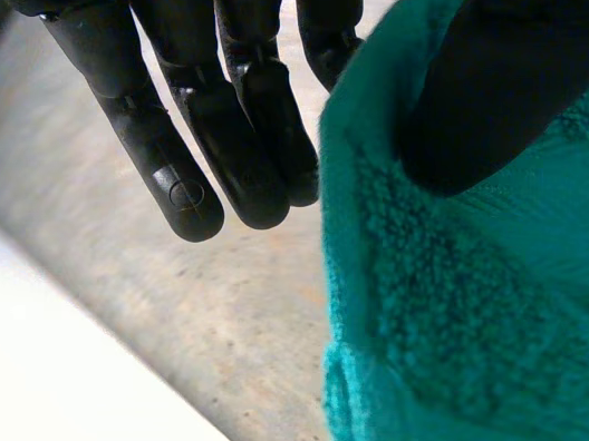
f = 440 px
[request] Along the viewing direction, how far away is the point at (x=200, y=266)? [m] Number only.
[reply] 0.658
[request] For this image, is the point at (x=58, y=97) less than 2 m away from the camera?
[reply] Yes.
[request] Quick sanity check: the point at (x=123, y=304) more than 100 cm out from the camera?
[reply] No.
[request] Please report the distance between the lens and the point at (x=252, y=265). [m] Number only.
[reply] 0.618
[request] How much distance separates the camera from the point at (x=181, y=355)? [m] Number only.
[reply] 0.634
